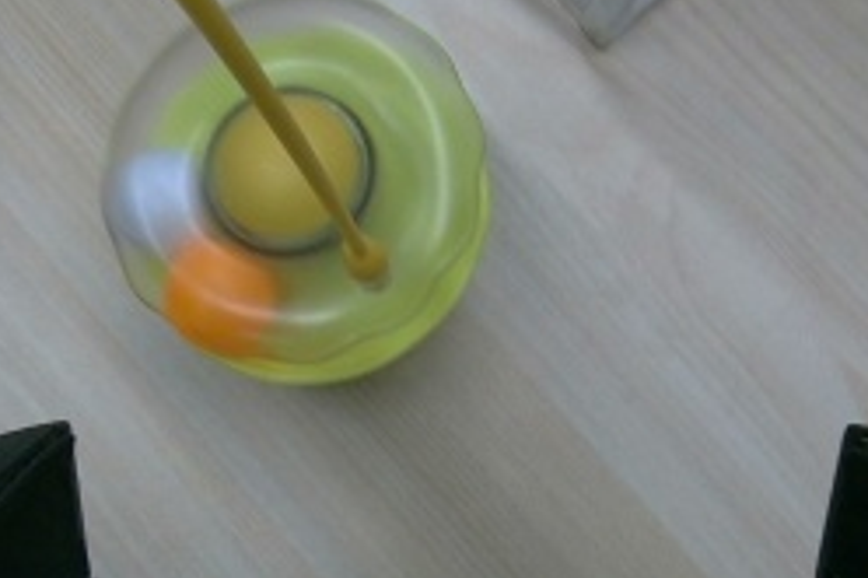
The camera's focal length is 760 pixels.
Query: Suppose the image is cut in two down the middle and only the right piece is saved. Is the orange ball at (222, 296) in the saved piece?
Result: no
Query: Which way, left or right, should the robot turn its wrist to bring the orange ball to the middle of the picture?
Result: left
